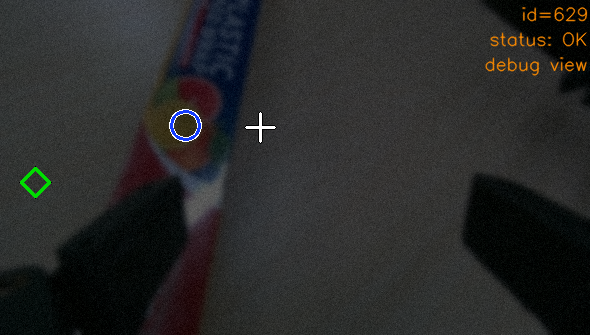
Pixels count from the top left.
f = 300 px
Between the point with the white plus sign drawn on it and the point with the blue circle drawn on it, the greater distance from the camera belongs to the point with the white plus sign drawn on it.
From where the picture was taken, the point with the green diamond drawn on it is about 0.18 metres away.
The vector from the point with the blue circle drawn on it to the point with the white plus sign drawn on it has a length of 0.08 metres.
